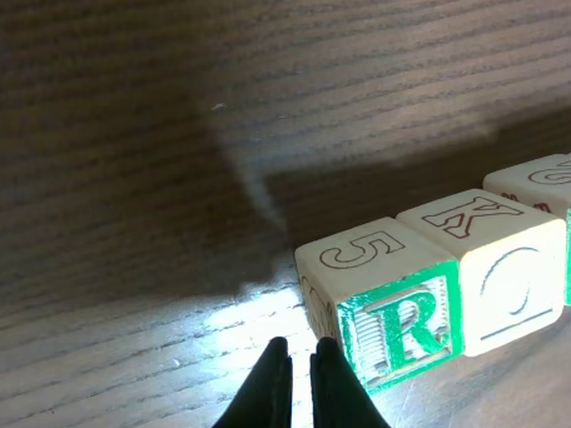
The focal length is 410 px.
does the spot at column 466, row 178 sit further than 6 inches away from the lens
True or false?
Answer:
False.
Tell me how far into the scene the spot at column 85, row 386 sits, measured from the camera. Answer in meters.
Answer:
Roughly 0.106 meters.
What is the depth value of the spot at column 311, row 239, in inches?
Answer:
Roughly 4.3 inches.
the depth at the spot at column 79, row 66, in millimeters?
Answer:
Roughly 85 millimeters.
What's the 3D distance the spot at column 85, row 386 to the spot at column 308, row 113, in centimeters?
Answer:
Roughly 9.0 centimeters.
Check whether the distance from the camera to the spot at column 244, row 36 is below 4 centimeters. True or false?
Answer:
False.
